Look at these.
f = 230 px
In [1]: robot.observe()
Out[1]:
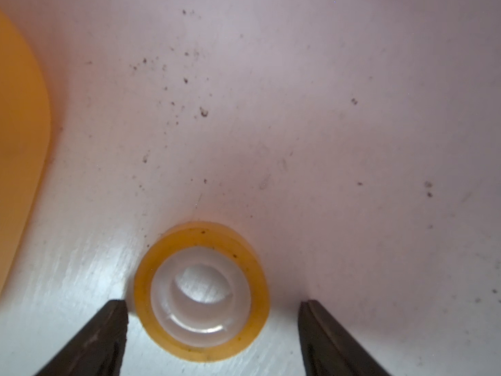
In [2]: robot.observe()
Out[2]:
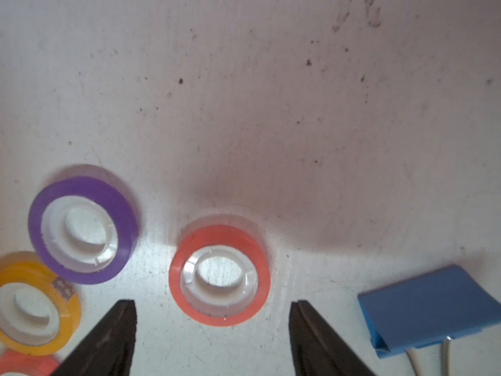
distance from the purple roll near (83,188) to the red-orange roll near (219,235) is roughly 69 millimetres
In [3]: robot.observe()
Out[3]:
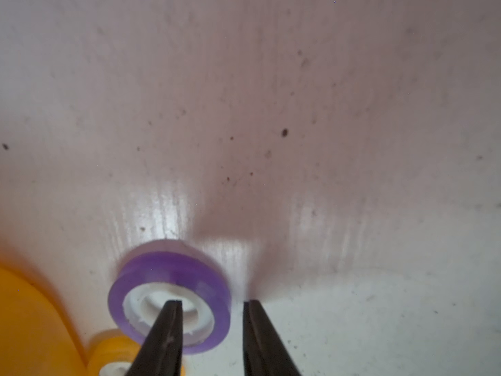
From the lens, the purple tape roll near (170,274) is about 87 millimetres away.
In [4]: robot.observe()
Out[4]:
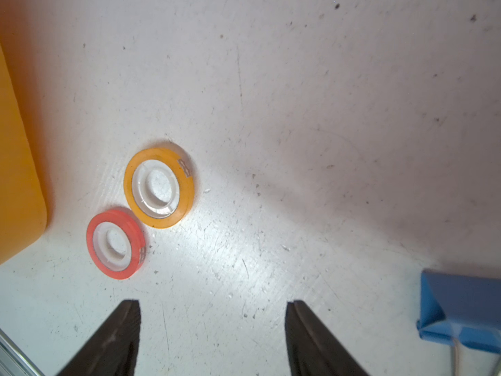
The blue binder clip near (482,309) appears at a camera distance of 119 millimetres.
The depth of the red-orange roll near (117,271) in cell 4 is 178 millimetres.
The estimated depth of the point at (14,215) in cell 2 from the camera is 106 millimetres.
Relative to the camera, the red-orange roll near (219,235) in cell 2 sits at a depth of 114 millimetres.
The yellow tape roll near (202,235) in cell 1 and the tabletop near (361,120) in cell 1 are 70 millimetres apart.
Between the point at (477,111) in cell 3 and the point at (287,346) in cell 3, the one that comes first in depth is the point at (477,111) in cell 3.
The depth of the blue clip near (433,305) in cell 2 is 122 millimetres.
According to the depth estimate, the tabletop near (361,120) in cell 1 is 89 millimetres from the camera.
